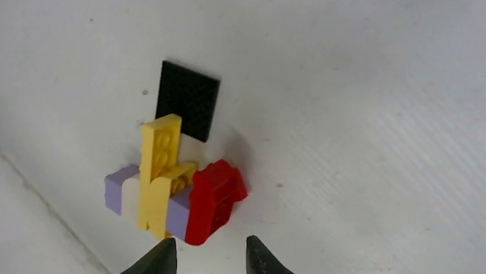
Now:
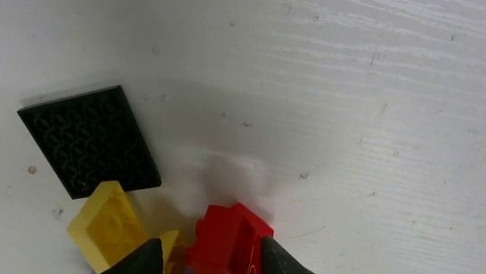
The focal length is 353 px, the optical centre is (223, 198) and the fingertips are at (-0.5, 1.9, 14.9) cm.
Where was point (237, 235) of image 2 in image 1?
[226, 182]
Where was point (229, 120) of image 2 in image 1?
[260, 130]
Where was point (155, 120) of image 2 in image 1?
[225, 107]
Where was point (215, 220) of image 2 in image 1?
[219, 168]
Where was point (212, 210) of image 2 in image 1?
[221, 162]
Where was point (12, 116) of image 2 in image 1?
[157, 60]
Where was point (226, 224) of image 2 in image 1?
[224, 172]
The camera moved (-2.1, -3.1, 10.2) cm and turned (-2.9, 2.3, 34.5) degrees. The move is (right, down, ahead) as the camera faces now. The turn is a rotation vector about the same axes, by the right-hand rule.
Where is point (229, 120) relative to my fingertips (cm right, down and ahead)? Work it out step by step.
In image 1: (260, 130)
Lens distortion: small
Without the rotation = (260, 130) rotated by (2.9, -2.3, -34.5) degrees = (196, 107)
Parallax in x = 196 − 229 = -33 px
Pixels from centre = 196 − 223 = -27 px
Depth = (focal length × move right − pixels from centre × move ahead) / parallax = (353 × (-2.1) − (-27) × 10.2) / (-33) = (-741.3 − (-275.4)) / (-33) = -465.9 / (-33) = 14.1 cm
Right of the camera = (x − centre x) × depth / focal length = (229 − 223) × 14.1 / 353 = 0.2 cm
Down from the camera = (y − centre y) × depth / focal length = (120 − 198) × 14.1 / 353 = -3.1 cm
From the fingertips = (right, down, depth) − fingertips = (0.2, -3.1, 14.1) − (-0.5, 1.9, 14.9) = (0.7, -5.0, -0.8) cm
Would the fingertips close on that exact spot? no
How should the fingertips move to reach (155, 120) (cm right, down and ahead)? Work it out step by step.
In image 1: (225, 107)
Lens distortion: small, but the parallax is too slight for a reliable depth
Depth ≈ 14.5 cm
Right of the camera = (x − centre x) × depth / focal length = (155 − 223) × 14.5 / 353 = -2.8 cm
Down from the camera = (y − centre y) × depth / focal length = (120 − 198) × 14.5 / 353 = -3.2 cm
From the fingertips = (right, down, depth) − fingertips = (-2.8, -3.2, 14.5) − (-0.5, 1.9, 14.9) = (-2.3, -5.1, -0.4) cm
Would the fingertips close on that exact spot? no
